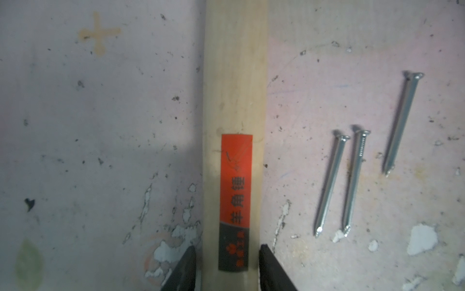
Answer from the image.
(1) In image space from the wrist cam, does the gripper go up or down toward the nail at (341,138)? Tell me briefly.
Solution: Up from the camera's view.
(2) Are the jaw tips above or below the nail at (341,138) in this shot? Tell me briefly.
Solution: The jaw tips appear below the nail at (341,138) in the shot.
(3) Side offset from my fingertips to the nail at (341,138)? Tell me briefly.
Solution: Probably 7 cm to the right.
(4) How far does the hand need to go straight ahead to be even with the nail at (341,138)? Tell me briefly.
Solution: Approximately 3 cm.
